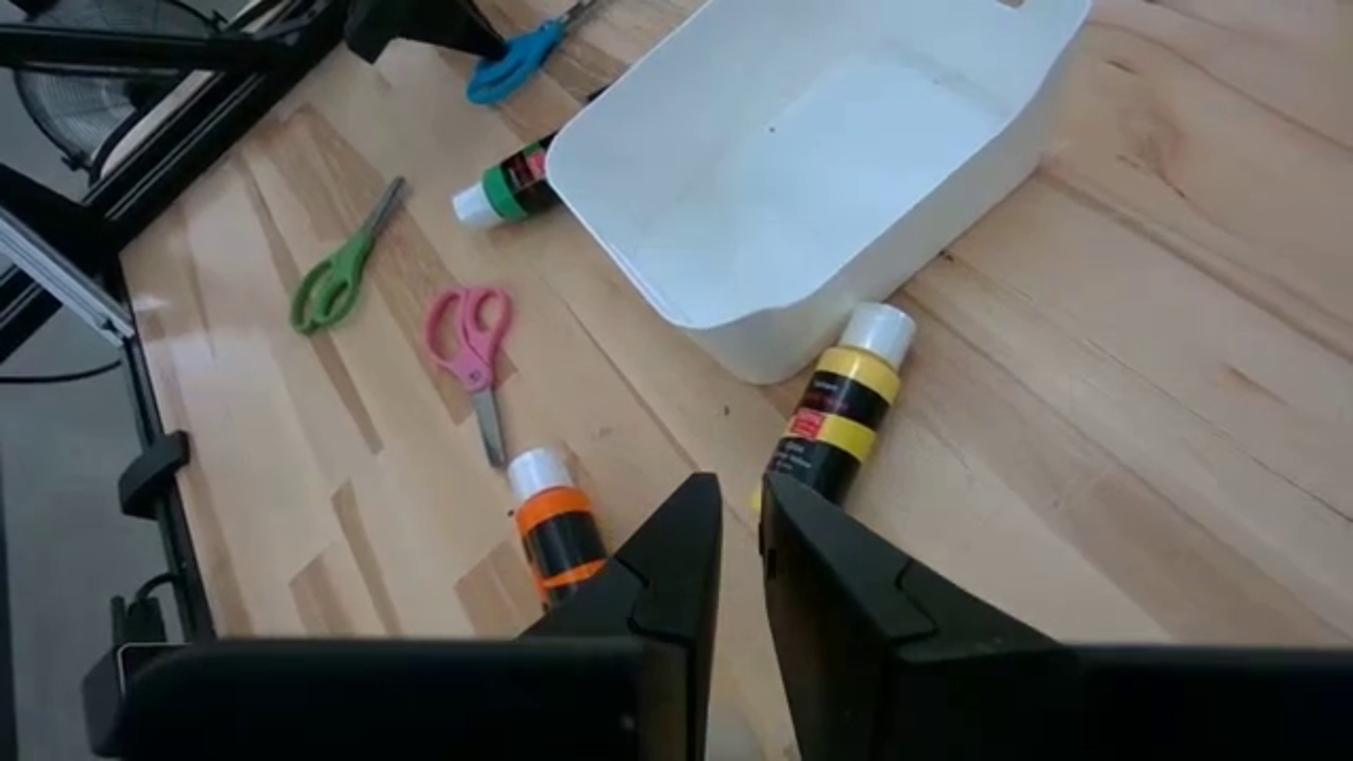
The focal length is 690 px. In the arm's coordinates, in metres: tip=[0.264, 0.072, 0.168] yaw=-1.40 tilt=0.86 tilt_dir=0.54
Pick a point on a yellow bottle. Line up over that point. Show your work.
Yellow bottle: at (853, 390)
Spot straight below the gripper: (891, 615)
Gap right in the picture ≈ -0.001 m
Gap up in the picture ≈ 0.081 m
Picture right, in the arm's axes = (cos(yaw), sin(yaw)) = (cos(-1.40), sin(-1.40)) = (0.170, -0.985)
Picture up, in the arm's axes = (-sin(yaw), cos(yaw)) = (0.985, 0.170)
Move = gap right × picture right + gap up × picture up = -0.001 × (0.170, -0.985) + 0.081 × (0.985, 0.170) = (0.080, 0.015) m
New position = tip + move = (0.264, 0.072) + (0.080, 0.015) = (0.344, 0.087) m
Distance to move = √(0.080² + 0.015²) = 0.081 m
Lined up already (within 0.02 m)? 0.081 ≥ 0.02, so no
